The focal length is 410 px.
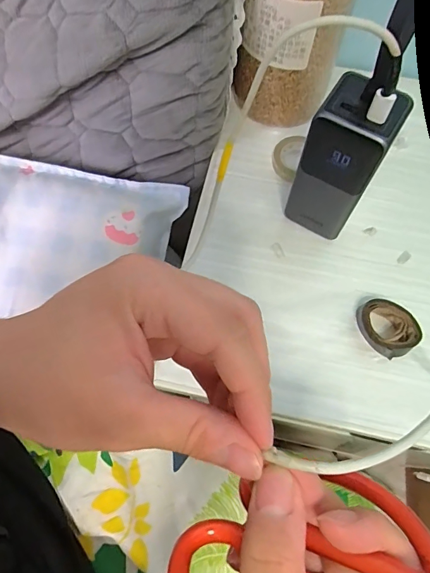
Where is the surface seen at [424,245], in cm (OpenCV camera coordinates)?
(19.5, -3.9, 37.9)

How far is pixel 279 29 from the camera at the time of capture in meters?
0.331

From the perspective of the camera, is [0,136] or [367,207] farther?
[0,136]

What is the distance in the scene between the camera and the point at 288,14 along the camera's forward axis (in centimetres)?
31.7

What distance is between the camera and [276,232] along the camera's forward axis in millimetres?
379

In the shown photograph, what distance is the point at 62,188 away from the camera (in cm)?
42.2

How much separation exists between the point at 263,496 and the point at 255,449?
1.6 cm

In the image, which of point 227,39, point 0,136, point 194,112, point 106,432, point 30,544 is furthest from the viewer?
point 0,136

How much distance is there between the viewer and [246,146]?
42.3cm

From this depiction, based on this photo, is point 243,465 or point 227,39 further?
point 227,39

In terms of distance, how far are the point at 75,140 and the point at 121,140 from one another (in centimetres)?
6.0

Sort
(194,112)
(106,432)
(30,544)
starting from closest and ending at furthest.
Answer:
(106,432)
(30,544)
(194,112)

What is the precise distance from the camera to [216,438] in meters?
0.152

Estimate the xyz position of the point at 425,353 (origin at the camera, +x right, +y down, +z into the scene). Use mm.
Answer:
(176, 56, 340)

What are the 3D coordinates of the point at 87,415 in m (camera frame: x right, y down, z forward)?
(-0.043, 0.044, 0.138)

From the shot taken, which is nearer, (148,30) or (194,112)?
(148,30)

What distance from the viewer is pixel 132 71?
35.4 centimetres

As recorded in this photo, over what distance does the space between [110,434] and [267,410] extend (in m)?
0.057

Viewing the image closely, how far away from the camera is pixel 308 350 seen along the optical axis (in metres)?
0.338

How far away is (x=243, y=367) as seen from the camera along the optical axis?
0.149 m

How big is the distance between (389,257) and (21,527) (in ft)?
1.203

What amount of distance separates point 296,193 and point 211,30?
5.69 inches

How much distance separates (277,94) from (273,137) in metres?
0.043
